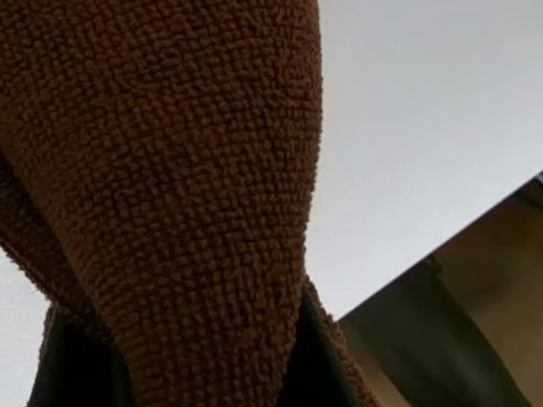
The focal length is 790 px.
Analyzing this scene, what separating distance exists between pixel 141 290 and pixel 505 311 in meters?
2.149

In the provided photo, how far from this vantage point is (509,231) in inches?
76.52

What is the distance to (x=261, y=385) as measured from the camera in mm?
85

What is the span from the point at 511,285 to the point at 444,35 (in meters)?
1.864

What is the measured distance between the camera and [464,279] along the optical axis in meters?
1.970

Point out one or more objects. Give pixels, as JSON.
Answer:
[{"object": "towel", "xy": [134, 83]}]

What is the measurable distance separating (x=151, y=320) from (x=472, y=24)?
10.11 inches

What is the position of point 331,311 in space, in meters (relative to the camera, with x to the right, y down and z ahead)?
(0.026, 0.049, 0.364)

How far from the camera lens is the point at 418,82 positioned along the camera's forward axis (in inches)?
12.42

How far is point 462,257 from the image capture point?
191.4cm

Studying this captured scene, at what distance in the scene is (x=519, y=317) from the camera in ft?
7.163

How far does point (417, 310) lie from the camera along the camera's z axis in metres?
1.443

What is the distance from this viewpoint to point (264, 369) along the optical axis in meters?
0.085

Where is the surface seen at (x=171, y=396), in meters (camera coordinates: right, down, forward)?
(-0.011, 0.021, 0.082)
